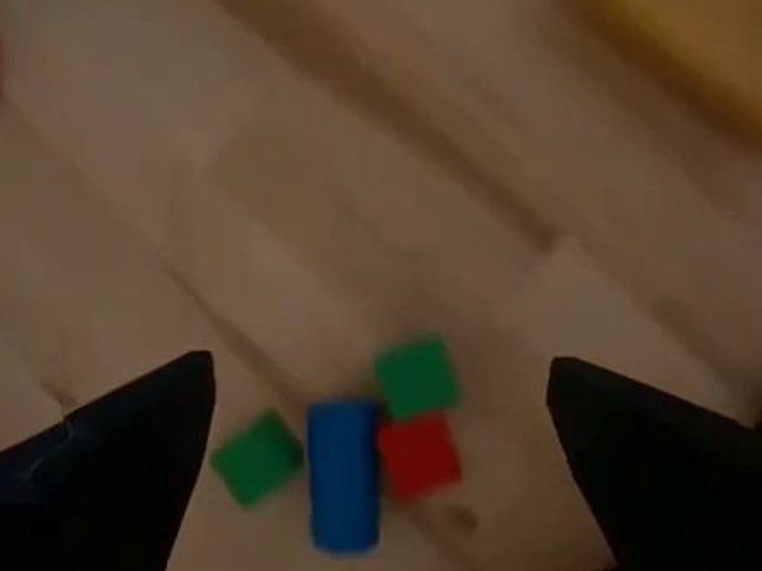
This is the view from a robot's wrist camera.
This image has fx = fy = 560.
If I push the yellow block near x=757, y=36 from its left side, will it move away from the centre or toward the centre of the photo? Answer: away from the centre
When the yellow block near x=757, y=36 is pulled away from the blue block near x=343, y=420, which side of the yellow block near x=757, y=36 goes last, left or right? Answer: left
